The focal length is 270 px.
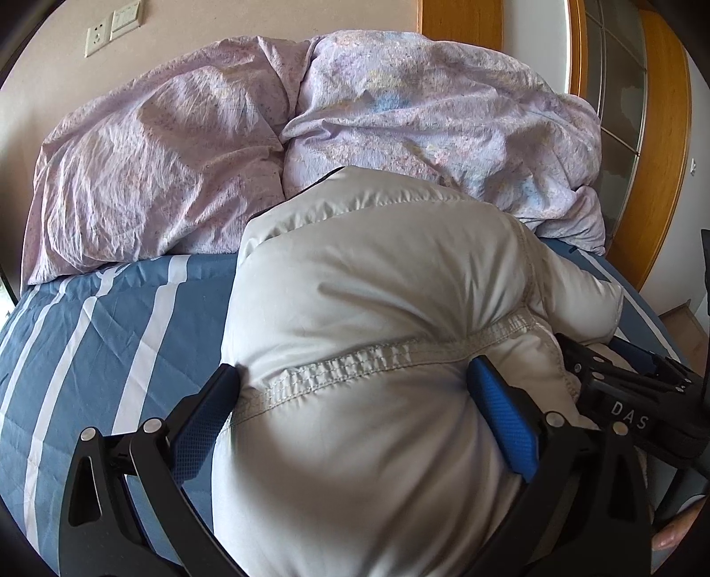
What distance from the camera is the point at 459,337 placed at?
11.0 centimetres

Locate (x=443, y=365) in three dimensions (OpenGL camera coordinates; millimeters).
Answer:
(35, -31, -101)

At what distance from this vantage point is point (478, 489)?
0.220ft

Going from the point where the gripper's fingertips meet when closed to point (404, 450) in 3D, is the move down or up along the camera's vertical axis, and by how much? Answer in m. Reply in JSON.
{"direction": "down", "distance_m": 0.019}

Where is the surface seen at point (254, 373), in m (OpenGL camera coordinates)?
(-0.040, -0.034, -0.100)

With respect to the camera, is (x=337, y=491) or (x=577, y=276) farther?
(x=577, y=276)

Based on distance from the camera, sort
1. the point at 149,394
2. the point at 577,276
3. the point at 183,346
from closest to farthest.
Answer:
the point at 577,276 → the point at 149,394 → the point at 183,346

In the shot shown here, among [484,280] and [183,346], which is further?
[183,346]

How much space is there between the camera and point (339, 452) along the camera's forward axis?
7.6 cm

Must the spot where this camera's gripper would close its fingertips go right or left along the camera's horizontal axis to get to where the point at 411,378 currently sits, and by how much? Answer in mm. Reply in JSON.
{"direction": "right", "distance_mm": 21}

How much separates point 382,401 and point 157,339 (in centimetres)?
22.9

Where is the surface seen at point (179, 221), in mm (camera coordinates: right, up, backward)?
(-202, 77, -263)

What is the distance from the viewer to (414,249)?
11.1 centimetres

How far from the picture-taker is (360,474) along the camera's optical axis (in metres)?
0.071

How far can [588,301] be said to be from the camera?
0.438 feet

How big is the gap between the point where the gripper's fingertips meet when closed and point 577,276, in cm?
15.9

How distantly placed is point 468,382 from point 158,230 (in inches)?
13.62

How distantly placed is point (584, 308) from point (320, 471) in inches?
7.16

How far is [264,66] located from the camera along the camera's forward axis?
0.868 ft

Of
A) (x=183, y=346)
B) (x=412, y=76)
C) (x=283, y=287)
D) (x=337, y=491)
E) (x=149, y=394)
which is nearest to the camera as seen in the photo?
(x=337, y=491)

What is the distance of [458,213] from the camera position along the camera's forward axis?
0.122 meters

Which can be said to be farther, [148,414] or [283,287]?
[148,414]

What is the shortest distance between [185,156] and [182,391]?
0.250 m

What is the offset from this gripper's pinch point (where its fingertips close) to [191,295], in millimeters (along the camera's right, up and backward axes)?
(-172, 26, -121)

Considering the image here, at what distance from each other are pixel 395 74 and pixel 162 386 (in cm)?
40.1

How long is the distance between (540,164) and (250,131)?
0.411m

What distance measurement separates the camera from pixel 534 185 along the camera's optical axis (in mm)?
315
